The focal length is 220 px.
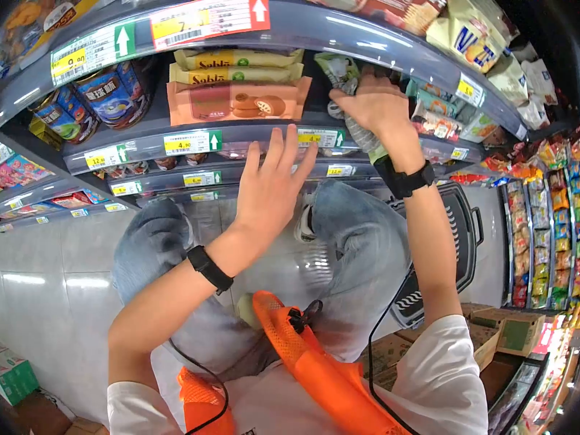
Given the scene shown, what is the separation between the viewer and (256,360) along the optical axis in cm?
39.6

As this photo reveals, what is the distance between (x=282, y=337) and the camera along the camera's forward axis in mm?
378

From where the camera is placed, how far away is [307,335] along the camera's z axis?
0.424 meters

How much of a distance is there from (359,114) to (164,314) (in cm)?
36.0

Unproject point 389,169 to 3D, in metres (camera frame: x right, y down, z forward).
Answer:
(0.143, -0.069, 0.291)

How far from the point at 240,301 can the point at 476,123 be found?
943 millimetres

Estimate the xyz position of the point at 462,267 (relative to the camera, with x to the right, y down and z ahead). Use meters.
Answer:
(0.661, 0.190, 0.650)

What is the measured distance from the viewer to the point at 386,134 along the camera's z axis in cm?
24.7

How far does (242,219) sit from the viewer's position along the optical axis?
0.266 metres

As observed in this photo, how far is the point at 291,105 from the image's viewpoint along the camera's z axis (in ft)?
1.008

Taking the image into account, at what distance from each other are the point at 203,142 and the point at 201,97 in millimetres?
84

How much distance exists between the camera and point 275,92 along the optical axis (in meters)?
0.278

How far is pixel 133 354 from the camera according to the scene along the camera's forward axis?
0.195 m

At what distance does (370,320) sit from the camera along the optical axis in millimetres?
379

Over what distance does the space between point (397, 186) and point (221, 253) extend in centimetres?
24.5

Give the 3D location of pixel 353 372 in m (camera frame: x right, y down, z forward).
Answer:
(0.088, 0.211, 0.242)
